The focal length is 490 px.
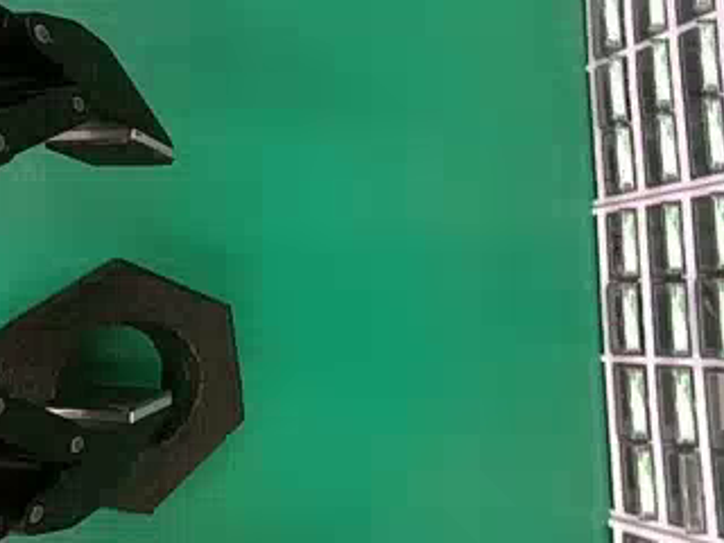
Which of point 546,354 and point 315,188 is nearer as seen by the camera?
point 315,188

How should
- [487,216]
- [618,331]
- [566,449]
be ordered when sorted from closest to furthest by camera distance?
[487,216]
[566,449]
[618,331]

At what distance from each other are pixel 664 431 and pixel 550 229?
225 mm

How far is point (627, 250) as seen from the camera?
49.7cm

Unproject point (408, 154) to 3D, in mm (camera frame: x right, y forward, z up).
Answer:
(35, 364, 87)

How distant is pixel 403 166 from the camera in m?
0.36

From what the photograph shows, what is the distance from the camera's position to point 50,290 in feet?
0.72

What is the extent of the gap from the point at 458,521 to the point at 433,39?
377 mm

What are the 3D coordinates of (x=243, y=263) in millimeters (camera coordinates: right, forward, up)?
(-66, 275, 4)

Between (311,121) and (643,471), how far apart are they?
0.46 metres

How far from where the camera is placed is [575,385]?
47.8 centimetres

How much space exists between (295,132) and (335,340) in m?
0.13

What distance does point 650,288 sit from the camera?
0.48 metres

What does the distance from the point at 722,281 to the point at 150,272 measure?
473mm

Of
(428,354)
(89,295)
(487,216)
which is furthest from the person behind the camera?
(487,216)

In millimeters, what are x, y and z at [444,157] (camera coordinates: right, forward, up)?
(66, 389, 91)

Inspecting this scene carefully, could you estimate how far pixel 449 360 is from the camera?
0.37 metres

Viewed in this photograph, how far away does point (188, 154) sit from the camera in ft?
0.87

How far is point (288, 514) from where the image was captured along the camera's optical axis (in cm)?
27.5

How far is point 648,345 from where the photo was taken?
0.48m

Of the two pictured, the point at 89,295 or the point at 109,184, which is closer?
the point at 89,295

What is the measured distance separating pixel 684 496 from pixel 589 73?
0.46 metres

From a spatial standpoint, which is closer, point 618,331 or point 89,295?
point 89,295
